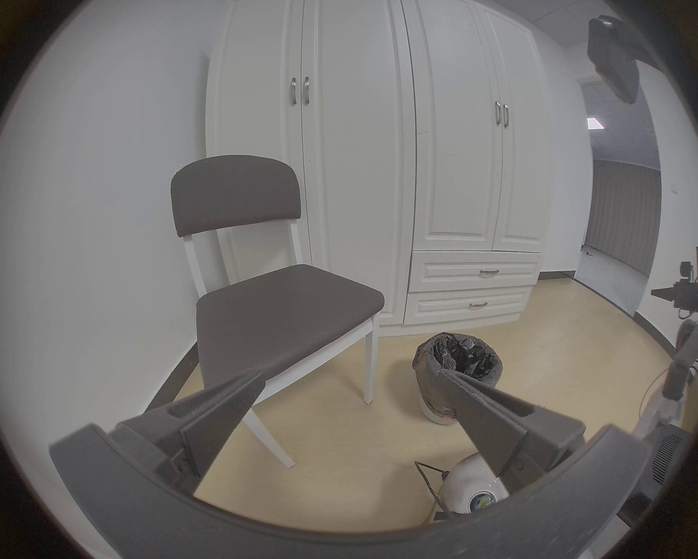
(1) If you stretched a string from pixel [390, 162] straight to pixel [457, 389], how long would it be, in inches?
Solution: 27.7 inches or so.
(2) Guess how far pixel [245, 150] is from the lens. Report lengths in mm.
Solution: The depth is 553 millimeters.
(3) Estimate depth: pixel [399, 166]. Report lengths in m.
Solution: The camera is 0.593 meters from pixel [399, 166].
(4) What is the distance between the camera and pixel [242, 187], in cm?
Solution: I'd say 46.2 centimeters.
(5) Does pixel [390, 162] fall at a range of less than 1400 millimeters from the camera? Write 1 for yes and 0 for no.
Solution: 1
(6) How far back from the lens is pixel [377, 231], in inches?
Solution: Somewhere near 27.3 inches.
